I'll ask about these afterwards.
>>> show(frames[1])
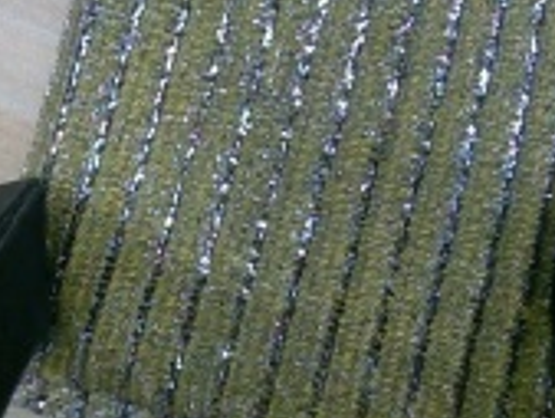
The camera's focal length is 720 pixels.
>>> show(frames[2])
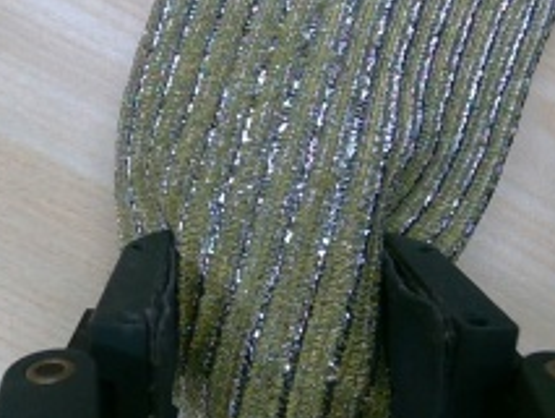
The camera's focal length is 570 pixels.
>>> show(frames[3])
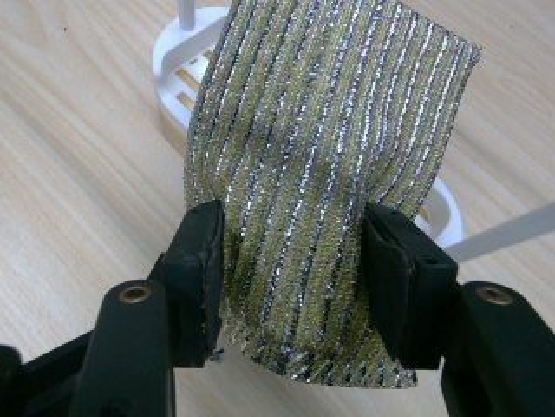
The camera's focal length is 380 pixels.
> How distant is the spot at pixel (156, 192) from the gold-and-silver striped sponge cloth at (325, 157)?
around 10.4 centimeters
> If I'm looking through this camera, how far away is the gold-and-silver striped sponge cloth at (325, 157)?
around 9.6 centimeters
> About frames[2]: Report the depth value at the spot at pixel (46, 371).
around 6.6 centimeters
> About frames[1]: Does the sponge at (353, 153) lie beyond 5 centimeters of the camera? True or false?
true
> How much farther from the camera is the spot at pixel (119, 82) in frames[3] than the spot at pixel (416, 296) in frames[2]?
10.7 centimeters
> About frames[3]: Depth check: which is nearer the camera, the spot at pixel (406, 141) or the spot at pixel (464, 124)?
the spot at pixel (406, 141)
